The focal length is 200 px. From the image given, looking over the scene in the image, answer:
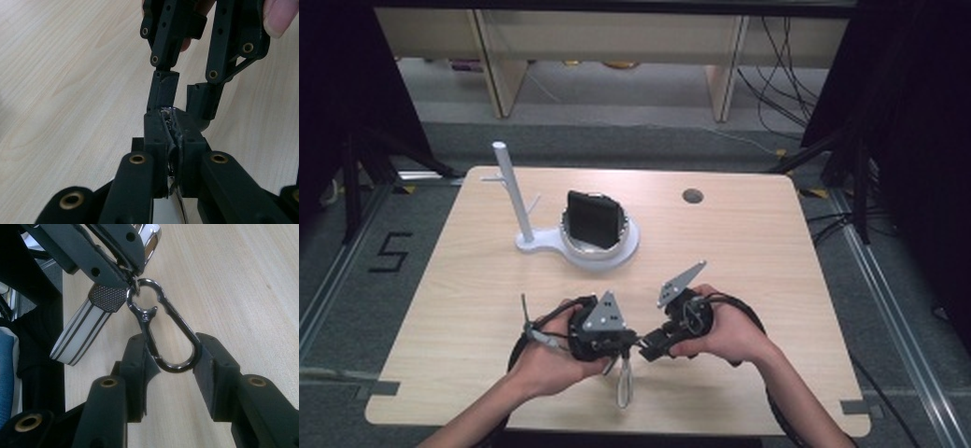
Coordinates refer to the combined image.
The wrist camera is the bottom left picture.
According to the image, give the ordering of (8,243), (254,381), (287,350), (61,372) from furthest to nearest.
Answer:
(8,243) > (61,372) > (287,350) > (254,381)

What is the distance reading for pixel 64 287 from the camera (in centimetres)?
22.8

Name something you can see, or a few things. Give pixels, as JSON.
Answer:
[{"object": "keyring strap", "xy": [81, 328]}]

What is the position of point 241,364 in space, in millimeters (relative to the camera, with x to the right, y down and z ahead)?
(64, 20, 139)

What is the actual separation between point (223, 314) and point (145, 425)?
4.03 inches

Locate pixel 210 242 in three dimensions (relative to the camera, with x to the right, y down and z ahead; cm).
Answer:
(5.6, -8.6, 18.4)

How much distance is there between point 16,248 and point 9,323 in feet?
0.452

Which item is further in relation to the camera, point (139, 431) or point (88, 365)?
point (88, 365)

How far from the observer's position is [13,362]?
245 mm

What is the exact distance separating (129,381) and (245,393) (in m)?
0.038

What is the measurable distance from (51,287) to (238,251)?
1.288 feet

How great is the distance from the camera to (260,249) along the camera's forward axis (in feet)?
0.543

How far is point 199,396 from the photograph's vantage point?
0.464 ft

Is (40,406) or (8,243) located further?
(8,243)

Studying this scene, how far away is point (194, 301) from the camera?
16.9 cm

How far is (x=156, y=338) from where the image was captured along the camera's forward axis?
168mm

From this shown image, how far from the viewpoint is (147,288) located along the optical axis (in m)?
0.189

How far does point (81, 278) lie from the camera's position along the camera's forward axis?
0.224 metres
